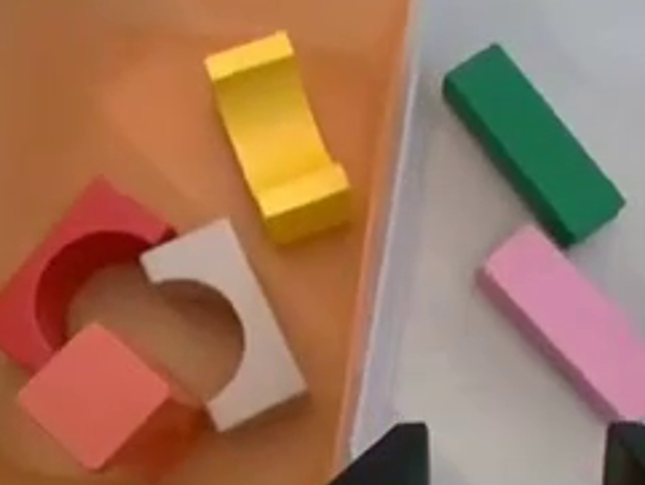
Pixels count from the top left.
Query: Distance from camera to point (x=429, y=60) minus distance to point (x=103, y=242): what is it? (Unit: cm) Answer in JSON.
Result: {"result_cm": 4.4}
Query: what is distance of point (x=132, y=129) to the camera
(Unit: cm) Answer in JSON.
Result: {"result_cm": 33.1}
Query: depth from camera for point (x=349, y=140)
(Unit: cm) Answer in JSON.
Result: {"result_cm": 32.7}
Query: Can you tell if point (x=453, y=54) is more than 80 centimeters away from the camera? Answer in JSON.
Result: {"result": false}
